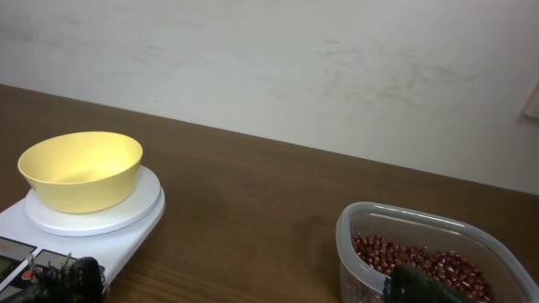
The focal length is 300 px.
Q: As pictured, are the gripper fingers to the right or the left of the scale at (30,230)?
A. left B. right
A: B
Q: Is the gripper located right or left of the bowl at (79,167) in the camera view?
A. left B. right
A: B
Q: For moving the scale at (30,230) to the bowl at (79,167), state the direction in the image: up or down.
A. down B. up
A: B
